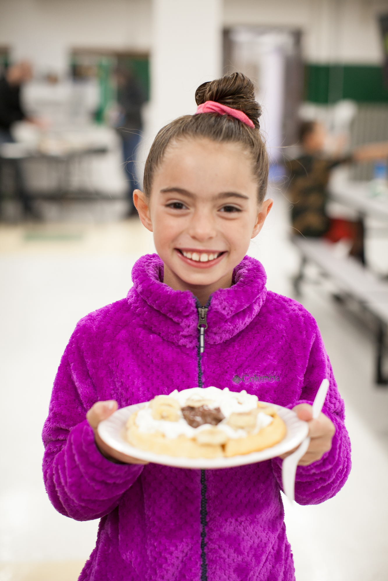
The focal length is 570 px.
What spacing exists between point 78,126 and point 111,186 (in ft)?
4.00

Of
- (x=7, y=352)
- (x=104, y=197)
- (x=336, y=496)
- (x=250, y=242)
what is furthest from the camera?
(x=104, y=197)

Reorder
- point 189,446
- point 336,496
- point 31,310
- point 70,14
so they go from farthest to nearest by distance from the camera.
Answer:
1. point 70,14
2. point 31,310
3. point 336,496
4. point 189,446

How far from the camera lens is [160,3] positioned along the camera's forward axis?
452cm

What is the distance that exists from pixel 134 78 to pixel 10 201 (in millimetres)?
2503

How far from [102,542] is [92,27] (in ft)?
35.9

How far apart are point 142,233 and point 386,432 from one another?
4686mm

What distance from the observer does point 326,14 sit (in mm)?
10781

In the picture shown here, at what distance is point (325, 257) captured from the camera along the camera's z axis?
389 centimetres

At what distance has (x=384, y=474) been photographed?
222 cm

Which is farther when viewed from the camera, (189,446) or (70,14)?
(70,14)

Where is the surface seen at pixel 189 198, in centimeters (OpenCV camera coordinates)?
(-1, -14, 87)

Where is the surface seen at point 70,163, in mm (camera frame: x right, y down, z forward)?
(-1890, -1955, 8734)

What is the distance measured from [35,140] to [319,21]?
21.2 ft

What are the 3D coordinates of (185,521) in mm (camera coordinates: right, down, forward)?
(-13, 362, 889)

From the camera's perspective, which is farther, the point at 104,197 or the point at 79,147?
the point at 104,197

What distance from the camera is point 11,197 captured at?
8211mm

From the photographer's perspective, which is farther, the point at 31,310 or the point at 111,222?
the point at 111,222

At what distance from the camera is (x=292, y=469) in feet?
2.25

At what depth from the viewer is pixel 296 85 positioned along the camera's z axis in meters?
11.3

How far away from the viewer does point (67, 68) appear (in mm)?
10094

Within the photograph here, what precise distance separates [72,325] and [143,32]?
27.7ft

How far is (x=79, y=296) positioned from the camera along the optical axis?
434 centimetres
